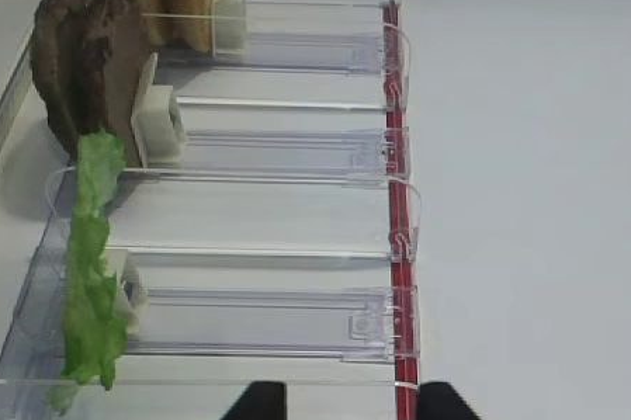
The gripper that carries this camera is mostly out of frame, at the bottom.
Question: Must the jaws be moved left so they line up with the red strip at (395,240)?
Answer: no

Question: Along the approach axis, how far is the red strip at (395,240) ahead of the jaws in cm? Number only.
Answer: 24.5

